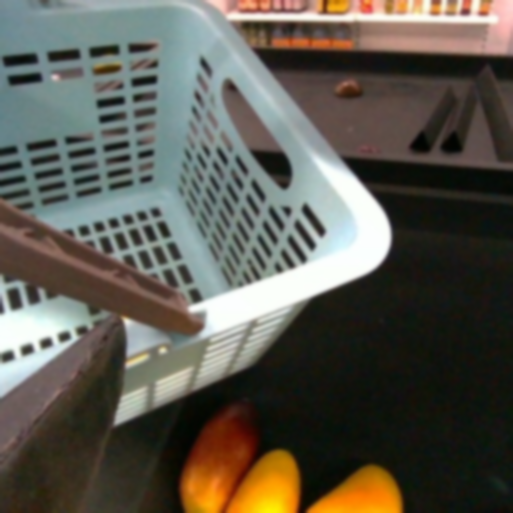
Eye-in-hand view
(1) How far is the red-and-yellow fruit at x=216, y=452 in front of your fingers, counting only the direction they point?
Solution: About 203 mm.
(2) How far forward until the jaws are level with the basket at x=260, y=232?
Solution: 254 mm more.
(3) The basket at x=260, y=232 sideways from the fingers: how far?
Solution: Around 28 mm left.
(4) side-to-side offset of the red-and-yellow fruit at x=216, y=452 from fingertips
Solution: Around 71 mm left.
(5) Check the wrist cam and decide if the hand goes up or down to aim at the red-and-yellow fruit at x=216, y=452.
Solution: The answer is down.
